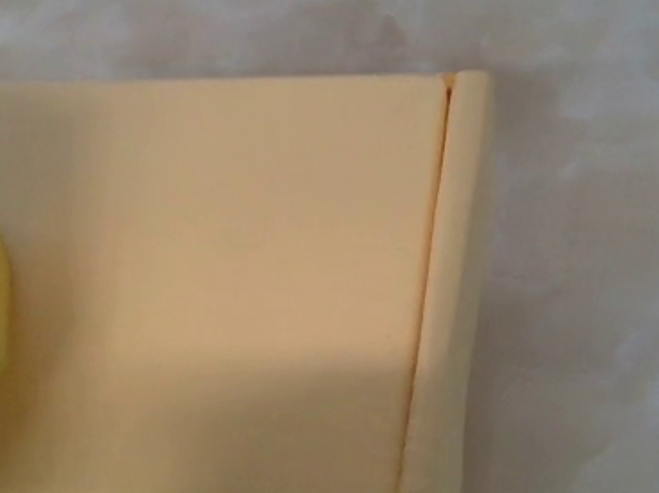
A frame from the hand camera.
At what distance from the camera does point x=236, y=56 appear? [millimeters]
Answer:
231 millimeters
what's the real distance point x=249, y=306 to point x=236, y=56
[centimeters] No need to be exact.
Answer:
14 centimeters
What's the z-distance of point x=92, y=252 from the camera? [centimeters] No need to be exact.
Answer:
12 centimeters
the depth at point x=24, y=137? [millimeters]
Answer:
131 millimeters
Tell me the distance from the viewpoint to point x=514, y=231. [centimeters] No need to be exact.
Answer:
18 centimeters
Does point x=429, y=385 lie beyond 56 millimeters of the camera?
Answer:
yes
